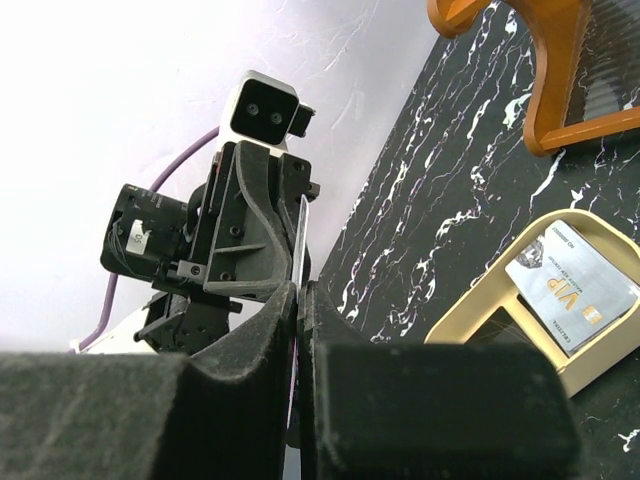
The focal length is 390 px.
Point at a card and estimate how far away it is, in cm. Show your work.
Position in the image: (570, 284)
Endpoints: (537, 315), (601, 256)
Apparent span = sqrt((601 - 537)**2 + (315 - 256)**2) = 87 px
True span ~ 5.7 cm
Depth = focal length * true span / apparent span = 390 * 5.7 / 87 = 25.6 cm
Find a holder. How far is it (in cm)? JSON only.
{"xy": [481, 304], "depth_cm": 34.9}
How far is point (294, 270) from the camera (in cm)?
17.7
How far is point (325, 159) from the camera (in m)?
0.681
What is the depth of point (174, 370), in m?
0.032
